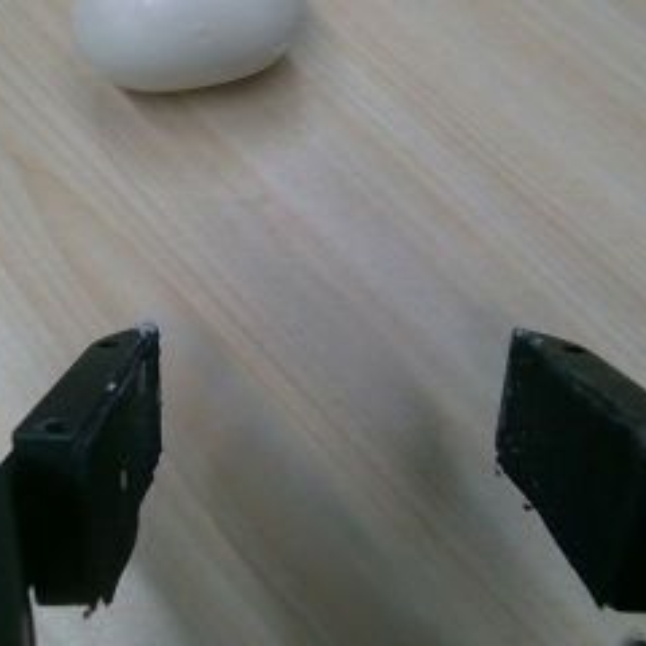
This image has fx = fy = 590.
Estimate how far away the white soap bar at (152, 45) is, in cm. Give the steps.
Actual size ≈ 4.5 cm
Edges: (76, 45), (286, 45)
Apparent size = 286 - 76 = 210 px
Depth = focal length · actual size / apparent size = 590 · 4.5 / 210 = 12.6 cm
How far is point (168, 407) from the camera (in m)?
0.123
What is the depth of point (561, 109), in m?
0.143
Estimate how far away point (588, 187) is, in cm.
13.8
